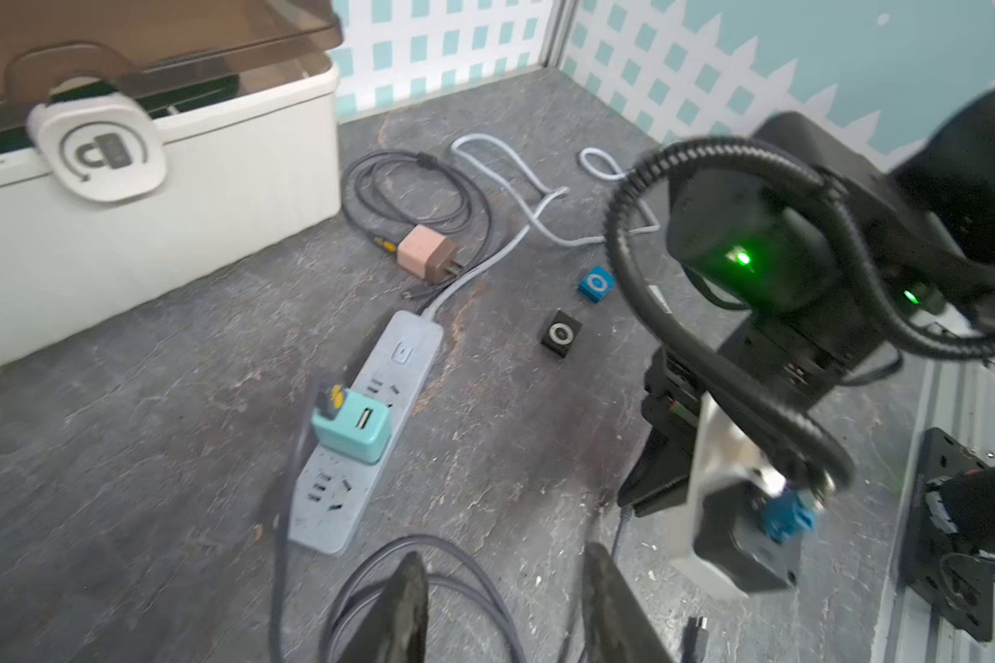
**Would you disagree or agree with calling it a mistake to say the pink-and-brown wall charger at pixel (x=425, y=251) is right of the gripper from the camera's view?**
Agree.

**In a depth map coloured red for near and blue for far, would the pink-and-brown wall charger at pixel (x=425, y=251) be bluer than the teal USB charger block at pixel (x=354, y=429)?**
Yes.

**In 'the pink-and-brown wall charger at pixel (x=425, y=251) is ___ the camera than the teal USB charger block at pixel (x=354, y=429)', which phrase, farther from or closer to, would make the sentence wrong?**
Closer to.

